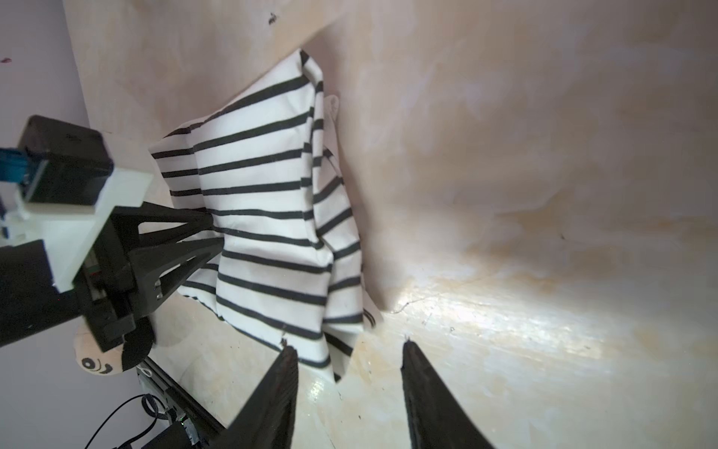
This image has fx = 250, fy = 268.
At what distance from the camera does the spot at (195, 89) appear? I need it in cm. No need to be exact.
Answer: 24
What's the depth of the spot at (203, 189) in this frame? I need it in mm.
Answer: 237
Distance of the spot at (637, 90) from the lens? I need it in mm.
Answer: 86
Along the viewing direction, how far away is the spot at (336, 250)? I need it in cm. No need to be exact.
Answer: 16
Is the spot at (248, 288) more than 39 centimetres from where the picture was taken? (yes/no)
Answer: no
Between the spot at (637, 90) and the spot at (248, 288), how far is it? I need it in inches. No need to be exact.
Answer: 9
